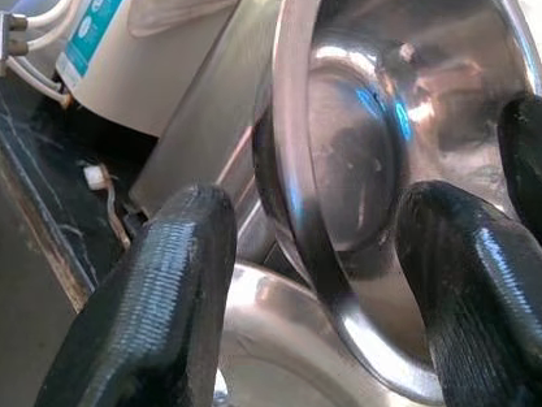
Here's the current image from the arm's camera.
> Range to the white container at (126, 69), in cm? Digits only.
40
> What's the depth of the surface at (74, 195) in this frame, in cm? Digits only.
35
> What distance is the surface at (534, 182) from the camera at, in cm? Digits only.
16
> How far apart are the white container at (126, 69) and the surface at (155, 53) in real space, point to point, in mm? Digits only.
26
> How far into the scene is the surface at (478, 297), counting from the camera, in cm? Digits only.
7
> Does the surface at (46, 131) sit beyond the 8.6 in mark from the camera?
yes
